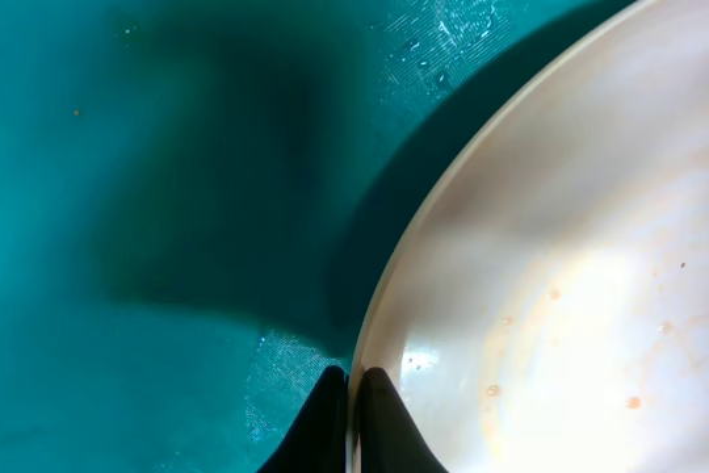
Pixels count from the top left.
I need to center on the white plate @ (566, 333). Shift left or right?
right
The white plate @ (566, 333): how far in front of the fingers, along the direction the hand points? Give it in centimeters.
1.1 centimeters
